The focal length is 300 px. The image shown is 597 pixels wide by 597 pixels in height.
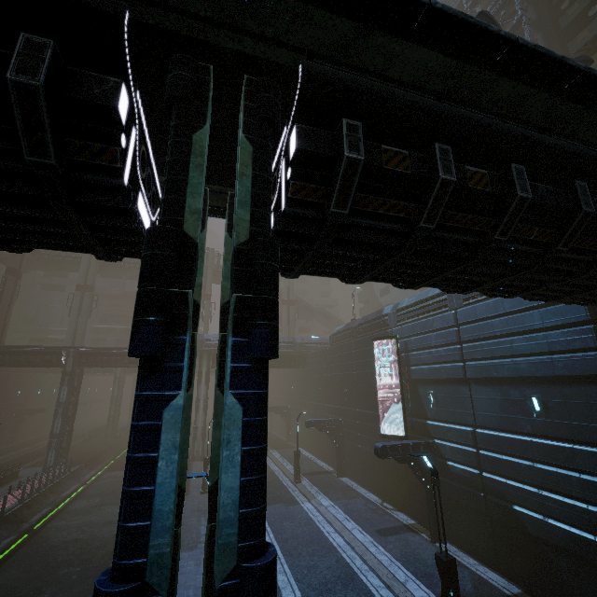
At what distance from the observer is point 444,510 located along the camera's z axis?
16281 millimetres

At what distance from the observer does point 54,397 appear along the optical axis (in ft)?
186

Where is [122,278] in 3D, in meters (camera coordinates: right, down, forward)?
(-32.88, -3.75, 55.81)

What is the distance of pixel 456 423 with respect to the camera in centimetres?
1617

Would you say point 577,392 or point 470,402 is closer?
point 577,392

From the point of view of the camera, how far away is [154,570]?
91.6 inches

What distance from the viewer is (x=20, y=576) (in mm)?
15070

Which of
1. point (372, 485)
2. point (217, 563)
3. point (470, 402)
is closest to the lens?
point (217, 563)

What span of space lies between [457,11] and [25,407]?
6608 centimetres

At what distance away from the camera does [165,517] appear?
243 cm

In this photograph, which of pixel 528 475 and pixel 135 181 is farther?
pixel 528 475

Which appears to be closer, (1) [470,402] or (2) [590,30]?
(1) [470,402]

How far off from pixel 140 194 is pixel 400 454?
1747 cm

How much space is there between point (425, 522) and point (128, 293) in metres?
55.5

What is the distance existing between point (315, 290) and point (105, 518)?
180ft

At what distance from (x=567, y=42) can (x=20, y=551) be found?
53.5m

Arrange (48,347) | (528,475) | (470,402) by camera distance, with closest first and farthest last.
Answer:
(528,475), (470,402), (48,347)

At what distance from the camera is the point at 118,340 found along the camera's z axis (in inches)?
2164

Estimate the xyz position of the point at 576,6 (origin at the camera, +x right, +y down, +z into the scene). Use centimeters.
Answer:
(2291, -2399, 2456)

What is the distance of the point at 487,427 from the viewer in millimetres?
14430

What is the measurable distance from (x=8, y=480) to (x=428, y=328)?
1467 inches

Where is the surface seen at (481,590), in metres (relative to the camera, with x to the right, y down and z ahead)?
(7.43, 11.86, 12.10)

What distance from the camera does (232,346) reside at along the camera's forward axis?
2945 mm
